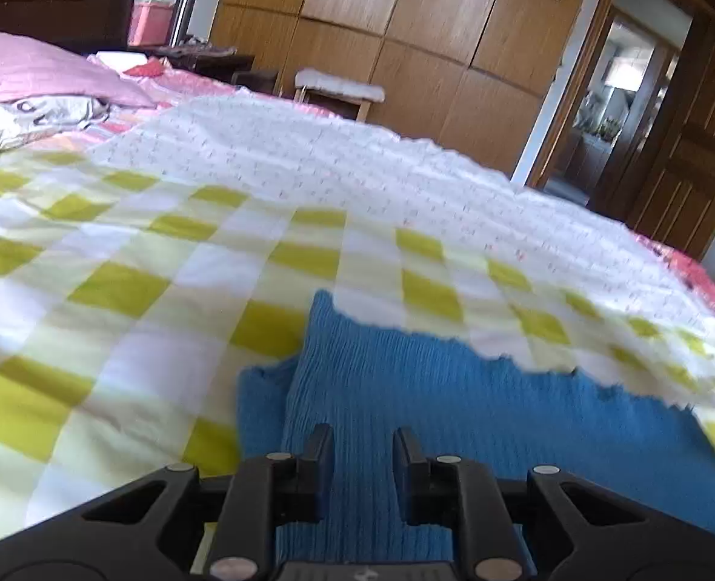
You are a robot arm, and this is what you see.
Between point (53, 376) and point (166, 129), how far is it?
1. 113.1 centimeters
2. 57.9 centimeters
2
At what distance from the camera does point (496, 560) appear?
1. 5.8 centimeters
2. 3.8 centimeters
1
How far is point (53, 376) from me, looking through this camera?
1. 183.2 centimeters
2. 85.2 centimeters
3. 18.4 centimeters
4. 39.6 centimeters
3
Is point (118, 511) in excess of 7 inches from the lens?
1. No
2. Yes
1
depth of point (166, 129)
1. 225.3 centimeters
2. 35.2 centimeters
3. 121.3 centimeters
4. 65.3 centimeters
4
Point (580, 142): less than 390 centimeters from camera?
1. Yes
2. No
2
